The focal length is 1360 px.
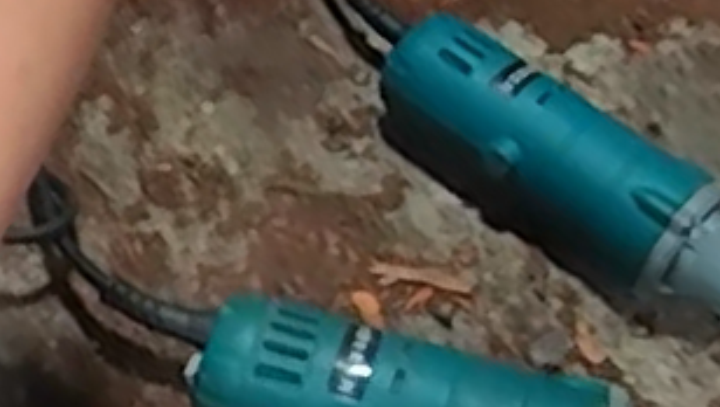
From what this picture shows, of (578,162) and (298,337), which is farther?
(578,162)

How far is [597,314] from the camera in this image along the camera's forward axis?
0.561 m

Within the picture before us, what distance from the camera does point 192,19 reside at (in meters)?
0.638

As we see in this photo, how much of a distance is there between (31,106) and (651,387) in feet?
1.124

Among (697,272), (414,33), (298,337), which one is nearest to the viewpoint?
(298,337)

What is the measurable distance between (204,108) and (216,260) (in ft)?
0.271

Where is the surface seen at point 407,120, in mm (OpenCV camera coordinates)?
(21, -37, 601)

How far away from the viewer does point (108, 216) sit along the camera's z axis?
56.3 centimetres

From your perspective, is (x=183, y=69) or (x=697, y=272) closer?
(x=697, y=272)

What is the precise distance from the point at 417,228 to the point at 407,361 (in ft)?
0.375

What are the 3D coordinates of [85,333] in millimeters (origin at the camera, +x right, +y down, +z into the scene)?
(-107, 51, 535)

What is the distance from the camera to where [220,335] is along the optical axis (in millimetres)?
481

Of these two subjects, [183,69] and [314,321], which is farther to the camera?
[183,69]

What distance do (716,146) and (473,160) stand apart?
124mm

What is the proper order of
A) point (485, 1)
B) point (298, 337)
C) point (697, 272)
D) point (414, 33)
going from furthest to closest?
point (485, 1) → point (414, 33) → point (697, 272) → point (298, 337)

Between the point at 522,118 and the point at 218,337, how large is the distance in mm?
161

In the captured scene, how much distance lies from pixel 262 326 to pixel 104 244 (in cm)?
10.8

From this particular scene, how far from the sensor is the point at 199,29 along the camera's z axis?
635 millimetres

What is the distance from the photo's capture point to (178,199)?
0.575 metres

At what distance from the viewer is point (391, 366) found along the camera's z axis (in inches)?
18.69

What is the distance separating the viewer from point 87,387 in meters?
0.521

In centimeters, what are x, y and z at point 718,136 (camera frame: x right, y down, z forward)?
(16.5, -3.1, 62.4)

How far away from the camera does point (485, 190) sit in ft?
1.911
